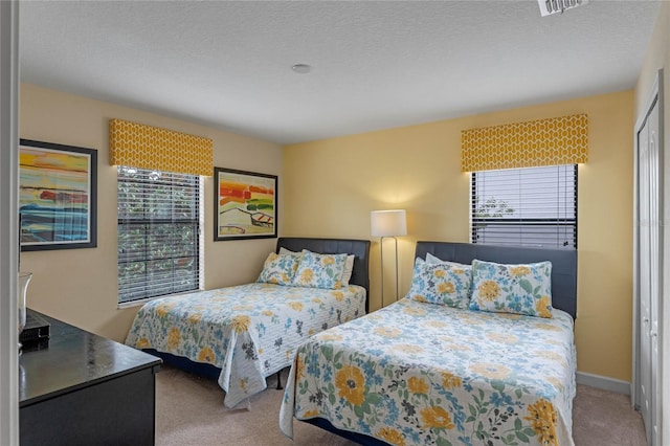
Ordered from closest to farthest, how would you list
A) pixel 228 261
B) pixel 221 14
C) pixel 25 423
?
pixel 25 423 < pixel 221 14 < pixel 228 261

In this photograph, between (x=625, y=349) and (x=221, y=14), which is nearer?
(x=221, y=14)

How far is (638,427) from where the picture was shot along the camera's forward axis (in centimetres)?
259

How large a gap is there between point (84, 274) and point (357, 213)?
111 inches

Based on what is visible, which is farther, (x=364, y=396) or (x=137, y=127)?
(x=137, y=127)

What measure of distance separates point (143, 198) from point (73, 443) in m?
2.85

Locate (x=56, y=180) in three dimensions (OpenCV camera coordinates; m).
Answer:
(-2.23, -0.34, 3.09)

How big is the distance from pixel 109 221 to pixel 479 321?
324cm

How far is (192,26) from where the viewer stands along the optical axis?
2.11 metres

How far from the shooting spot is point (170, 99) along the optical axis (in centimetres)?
333

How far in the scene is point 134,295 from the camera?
3719 millimetres

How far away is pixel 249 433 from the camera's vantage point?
2.57 metres

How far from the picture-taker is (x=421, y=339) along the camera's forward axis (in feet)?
7.96

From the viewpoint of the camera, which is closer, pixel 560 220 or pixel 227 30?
pixel 227 30

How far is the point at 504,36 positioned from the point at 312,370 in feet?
7.38

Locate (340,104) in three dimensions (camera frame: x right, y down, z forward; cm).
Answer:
(5, -106, 345)

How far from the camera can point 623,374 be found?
123 inches

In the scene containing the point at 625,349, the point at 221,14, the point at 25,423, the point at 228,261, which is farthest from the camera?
the point at 228,261

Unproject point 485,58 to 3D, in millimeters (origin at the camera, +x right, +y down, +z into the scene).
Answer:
(971, -1066, 2492)

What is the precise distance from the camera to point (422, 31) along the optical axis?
7.09 ft

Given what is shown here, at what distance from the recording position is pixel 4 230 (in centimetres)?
47

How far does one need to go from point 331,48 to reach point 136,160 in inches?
87.6

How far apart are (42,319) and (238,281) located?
273 cm
